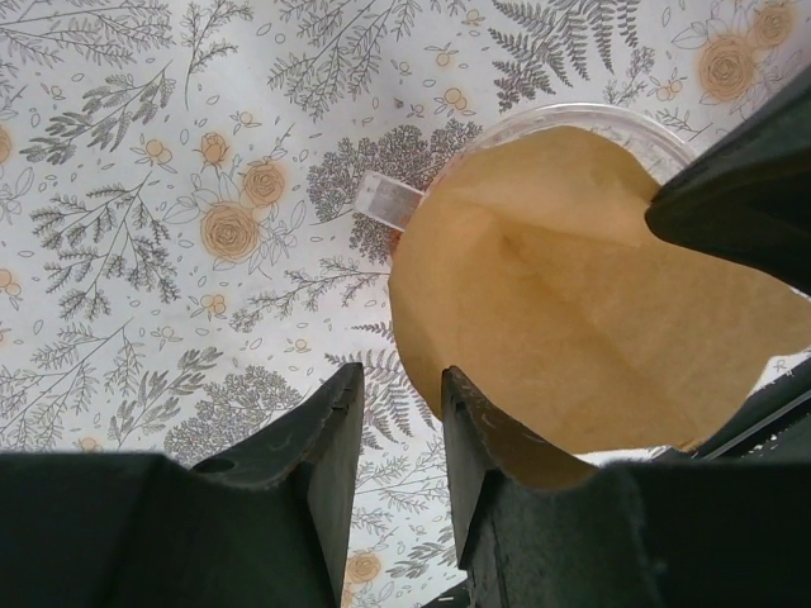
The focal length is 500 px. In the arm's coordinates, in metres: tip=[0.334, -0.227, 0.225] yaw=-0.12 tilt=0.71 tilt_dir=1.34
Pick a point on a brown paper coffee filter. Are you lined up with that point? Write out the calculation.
Brown paper coffee filter: pixel (615, 338)
Going straight down, the gripper lands at: (400, 369)
Offset right in the image ≈ 0.077 m
Offset up in the image ≈ 0.005 m
Image right, in the arm's axes = (cos(yaw), sin(yaw)) = (cos(-0.12), sin(-0.12)) = (0.993, -0.120)
Image up, in the arm's axes = (-sin(yaw), cos(yaw)) = (0.120, 0.993)
Move = offset right × image right + offset up × image up = 0.077 × (0.993, -0.120) + 0.005 × (0.120, 0.993) = (0.077, -0.004) m
Target = tip + move = (0.334, -0.227) + (0.077, -0.004) = (0.411, -0.231) m
Distance to move = √(0.077² + (-0.004)²) = 0.077 m
Lined up (within 0.02 m)? 0.077 ≥ 0.02, so no
